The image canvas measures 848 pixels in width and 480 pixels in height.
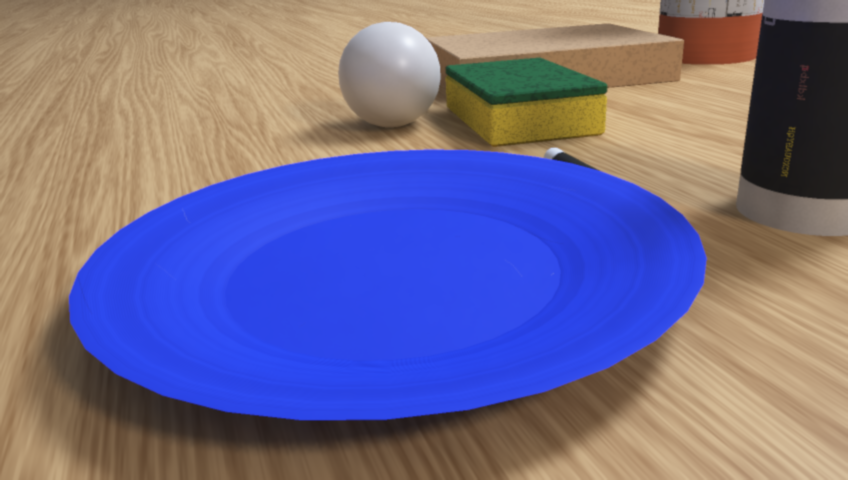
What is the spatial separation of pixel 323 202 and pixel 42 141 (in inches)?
10.97

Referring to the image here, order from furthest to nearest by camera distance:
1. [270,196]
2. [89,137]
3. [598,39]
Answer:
[598,39] → [89,137] → [270,196]

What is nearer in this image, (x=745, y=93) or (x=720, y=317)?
(x=720, y=317)

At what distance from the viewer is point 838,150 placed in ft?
0.83

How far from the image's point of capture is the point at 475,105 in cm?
42.1

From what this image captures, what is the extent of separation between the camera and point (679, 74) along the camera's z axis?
1.791 feet

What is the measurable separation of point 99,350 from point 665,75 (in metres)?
0.48

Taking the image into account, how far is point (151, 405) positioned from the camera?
188 mm

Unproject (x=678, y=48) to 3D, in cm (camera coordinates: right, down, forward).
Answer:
(19.9, -15.0, 53.7)

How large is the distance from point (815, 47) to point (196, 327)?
23.2 cm

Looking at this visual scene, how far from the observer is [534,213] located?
0.28 meters

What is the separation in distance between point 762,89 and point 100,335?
0.818ft

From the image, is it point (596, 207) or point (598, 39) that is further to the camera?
point (598, 39)

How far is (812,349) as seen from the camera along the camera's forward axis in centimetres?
19.6

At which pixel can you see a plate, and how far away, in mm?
[387,284], 238 mm

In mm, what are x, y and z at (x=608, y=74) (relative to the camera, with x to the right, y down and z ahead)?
(144, -129, 534)

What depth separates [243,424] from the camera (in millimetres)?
178

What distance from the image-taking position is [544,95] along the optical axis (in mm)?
395

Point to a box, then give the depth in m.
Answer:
(573, 50), 0.521 m
